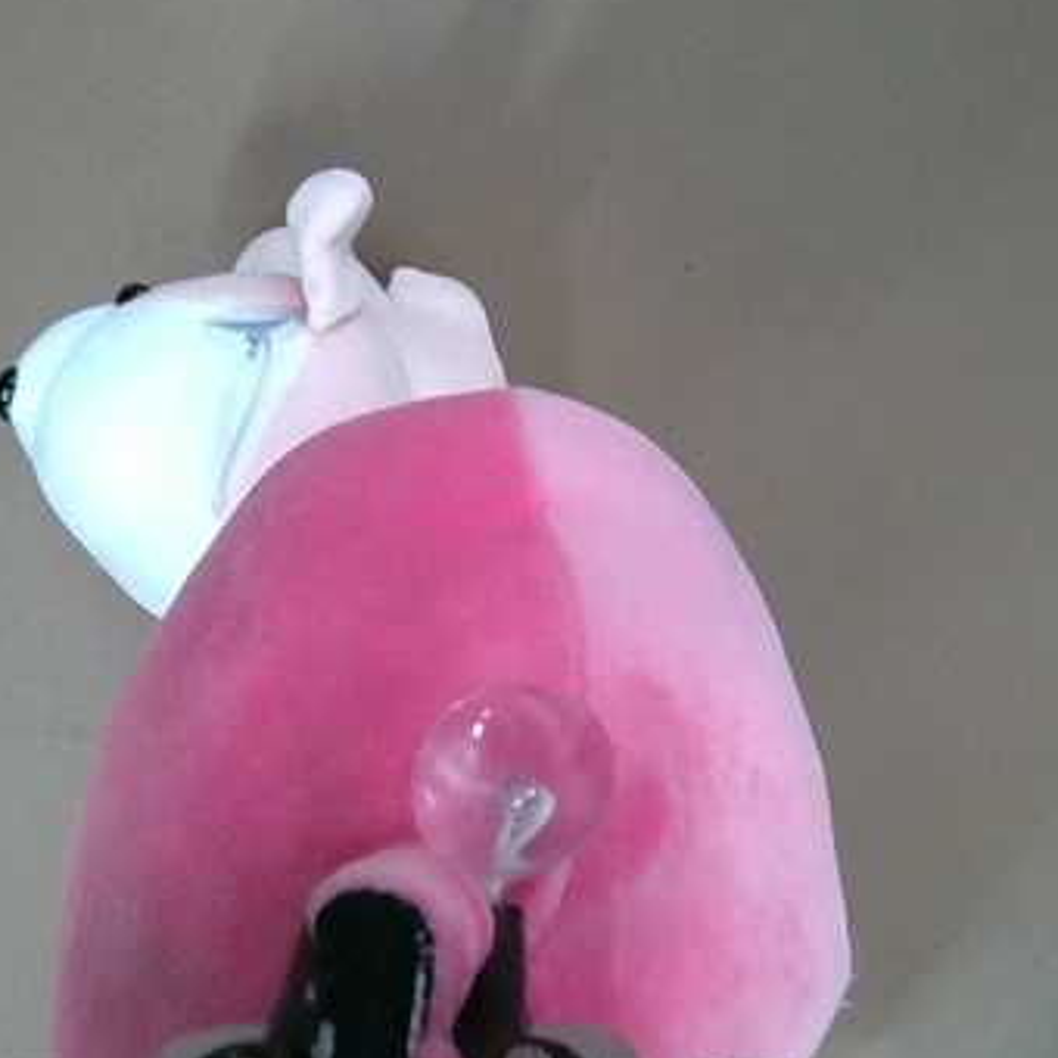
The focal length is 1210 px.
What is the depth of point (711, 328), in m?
0.465
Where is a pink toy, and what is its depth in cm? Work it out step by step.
Pixel: (490, 539)
Edge pixels: (76, 872), (726, 536)
Span in the image = √((726 - 76)² + (872 - 536)²) = 732 px
True span ≈ 12.4 cm
Distance = focal length × true span / span in the image = 1210 × 12.4 / 732 = 20.5 cm
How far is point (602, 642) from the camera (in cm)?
18.7
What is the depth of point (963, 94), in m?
0.439
